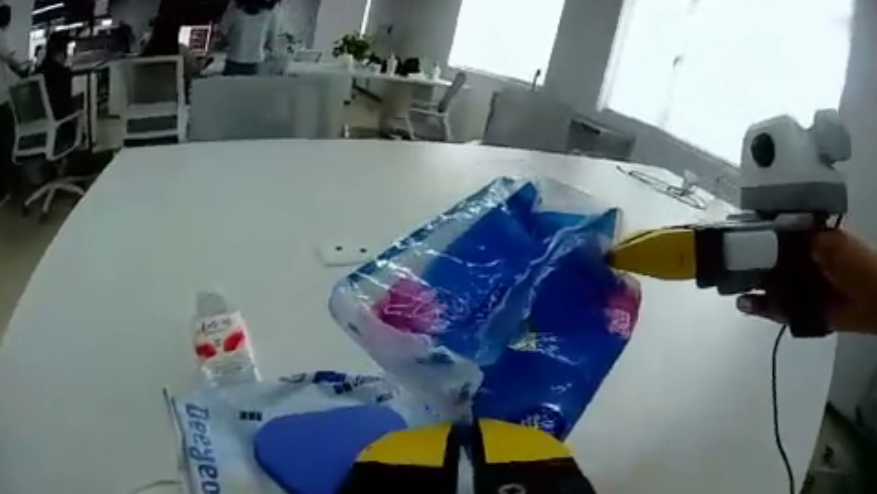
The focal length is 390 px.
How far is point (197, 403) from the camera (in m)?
0.18
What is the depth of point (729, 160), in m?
1.99
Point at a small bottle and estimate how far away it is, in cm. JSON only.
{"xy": [224, 351], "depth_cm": 24.3}
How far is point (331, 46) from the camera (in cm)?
495.0
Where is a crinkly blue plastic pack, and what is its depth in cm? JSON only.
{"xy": [498, 314], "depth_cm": 14.2}
